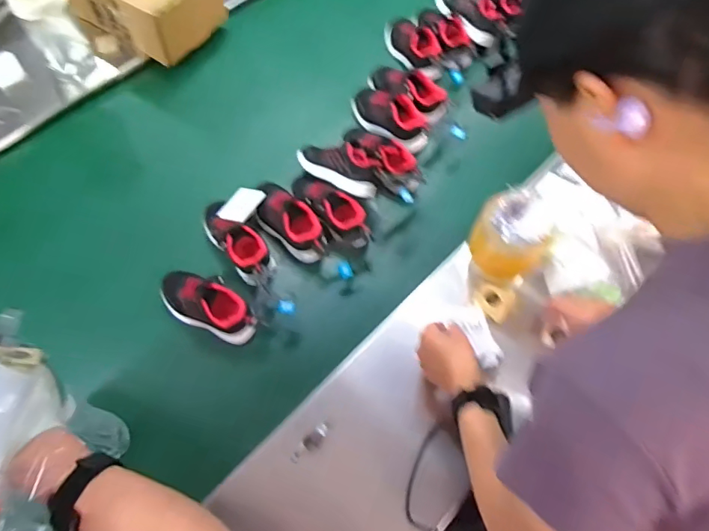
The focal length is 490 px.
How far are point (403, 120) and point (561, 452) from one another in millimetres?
702

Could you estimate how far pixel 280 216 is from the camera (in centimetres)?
79.6

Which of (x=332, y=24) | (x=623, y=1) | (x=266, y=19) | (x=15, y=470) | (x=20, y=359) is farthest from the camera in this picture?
(x=332, y=24)

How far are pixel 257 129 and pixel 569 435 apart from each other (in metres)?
0.934

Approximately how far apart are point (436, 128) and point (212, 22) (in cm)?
52.3

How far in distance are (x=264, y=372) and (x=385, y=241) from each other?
0.305 m

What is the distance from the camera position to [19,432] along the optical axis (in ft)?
1.283

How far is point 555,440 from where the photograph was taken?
0.319m

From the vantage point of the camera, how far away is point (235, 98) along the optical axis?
1070mm

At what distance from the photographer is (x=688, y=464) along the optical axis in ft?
0.911

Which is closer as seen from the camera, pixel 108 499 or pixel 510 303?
pixel 108 499

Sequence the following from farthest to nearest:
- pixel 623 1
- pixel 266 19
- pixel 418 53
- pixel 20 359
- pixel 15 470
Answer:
pixel 266 19 > pixel 418 53 > pixel 20 359 > pixel 15 470 > pixel 623 1

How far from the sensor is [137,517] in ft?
1.164

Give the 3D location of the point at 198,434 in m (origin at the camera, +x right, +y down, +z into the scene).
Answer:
(-0.241, 0.257, 0.726)

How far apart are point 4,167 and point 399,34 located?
32.28 inches

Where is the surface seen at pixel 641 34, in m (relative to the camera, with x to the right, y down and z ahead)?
(0.157, -0.128, 0.280)

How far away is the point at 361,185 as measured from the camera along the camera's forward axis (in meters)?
0.823

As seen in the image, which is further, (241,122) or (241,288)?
(241,122)

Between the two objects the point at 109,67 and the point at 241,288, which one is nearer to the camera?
the point at 241,288

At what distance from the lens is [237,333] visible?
2.427 ft

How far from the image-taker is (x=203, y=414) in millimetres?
736

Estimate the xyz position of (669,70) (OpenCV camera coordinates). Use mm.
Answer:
(173, -108, 281)

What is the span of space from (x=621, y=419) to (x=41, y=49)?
1.101m
